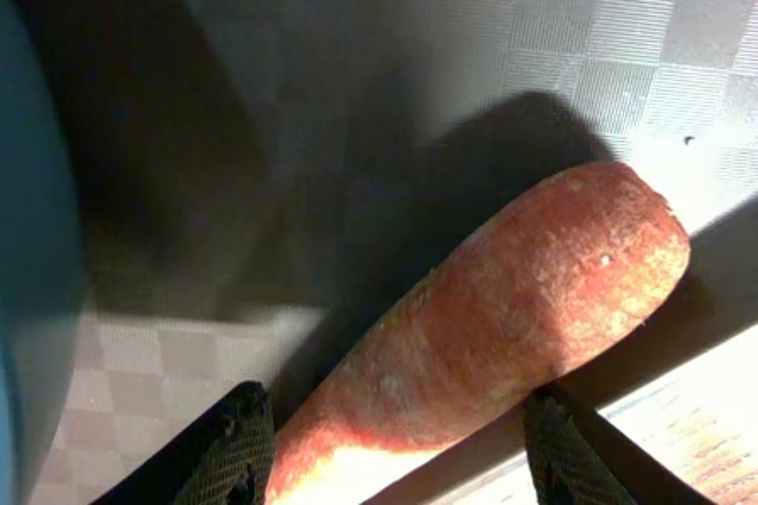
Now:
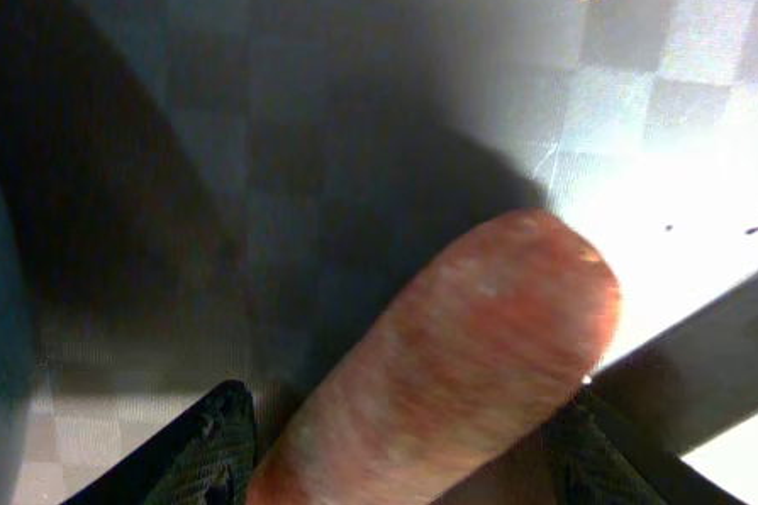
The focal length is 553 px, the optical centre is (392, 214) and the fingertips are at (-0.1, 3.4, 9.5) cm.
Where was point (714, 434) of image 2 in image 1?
[712, 345]
